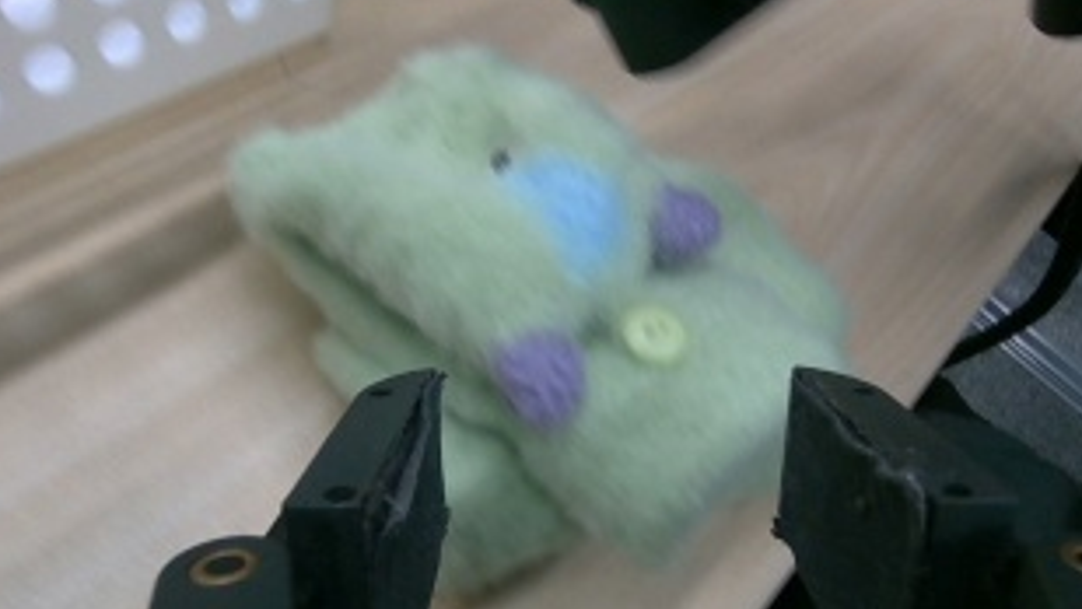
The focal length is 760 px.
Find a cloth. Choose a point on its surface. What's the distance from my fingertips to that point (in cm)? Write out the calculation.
Where the fingertips would meet: pixel (621, 421), depth ≈ 11.4 cm
Cloth: pixel (551, 355), depth ≈ 12.1 cm
Ahead = object depth - fingertip depth = 12.1 - 11.4 = 0.7 cm
Right of the fingertips ≈ -1.0 cm
Down from the fingertips ≈ -1.0 cm
Straight-line distance = sqrt(ahead^2 + right^2 + down^2) = sqrt(0.7^2 + (-1.0)^2 + (-1.0)^2) = 1.6 cm
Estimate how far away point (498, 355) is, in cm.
12.0
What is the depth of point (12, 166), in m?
0.155
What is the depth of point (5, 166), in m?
0.153
